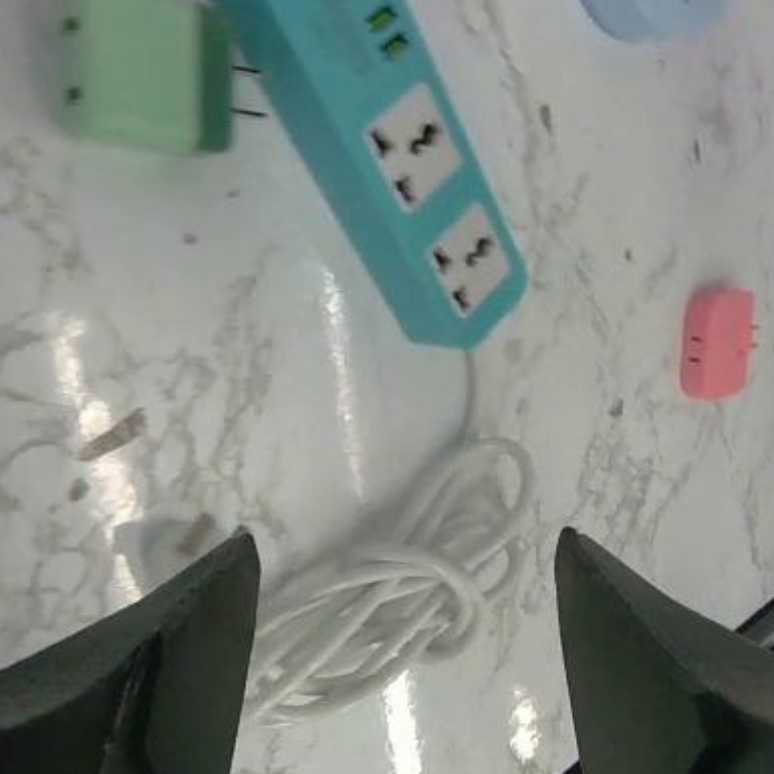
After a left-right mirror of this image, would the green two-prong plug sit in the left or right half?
right

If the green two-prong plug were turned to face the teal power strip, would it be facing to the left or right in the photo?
right

